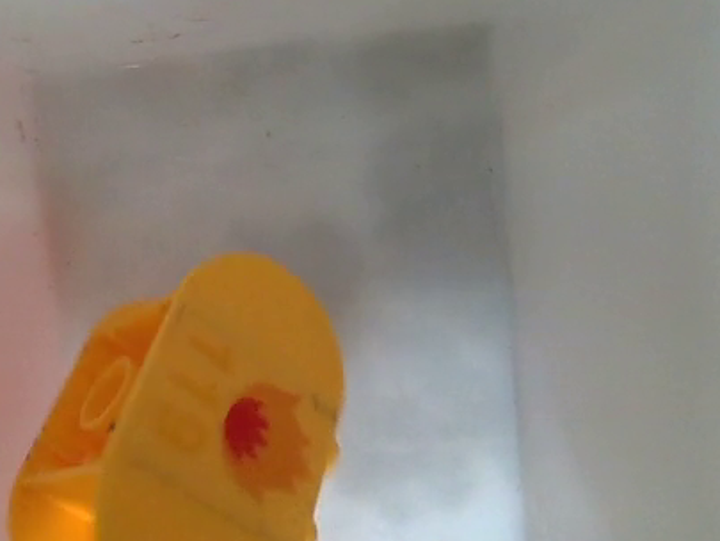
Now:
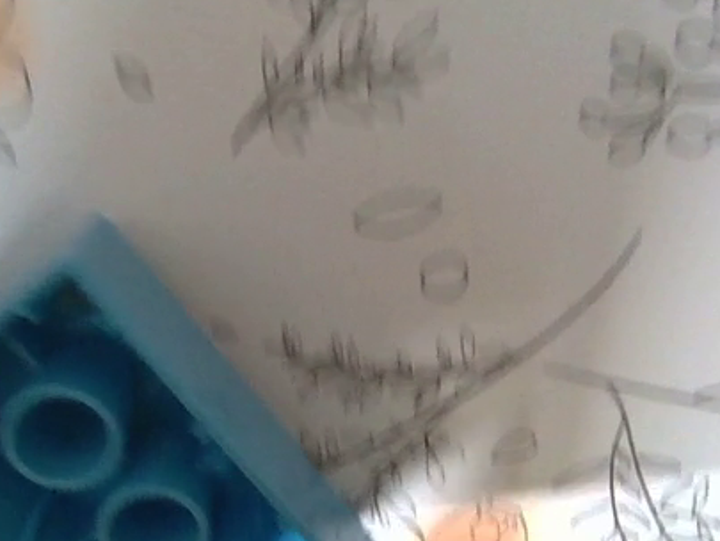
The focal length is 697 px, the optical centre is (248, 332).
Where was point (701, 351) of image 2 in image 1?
out of view
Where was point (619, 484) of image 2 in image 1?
out of view
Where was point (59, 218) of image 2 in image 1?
out of view
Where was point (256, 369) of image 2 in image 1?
out of view
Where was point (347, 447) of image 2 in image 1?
out of view
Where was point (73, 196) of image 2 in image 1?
out of view
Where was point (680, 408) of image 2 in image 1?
out of view
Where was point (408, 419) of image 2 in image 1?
out of view
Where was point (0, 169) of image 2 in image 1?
out of view
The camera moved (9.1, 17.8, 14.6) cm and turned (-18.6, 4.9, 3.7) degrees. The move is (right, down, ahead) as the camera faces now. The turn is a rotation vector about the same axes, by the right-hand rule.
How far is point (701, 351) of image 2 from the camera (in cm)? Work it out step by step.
Match in image 1: out of view, so can't triangulate
Estimated depth ~ 9.9 cm
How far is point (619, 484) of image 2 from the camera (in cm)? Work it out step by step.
Match in image 1: out of view, so can't triangulate
Estimated depth ~ 10.8 cm
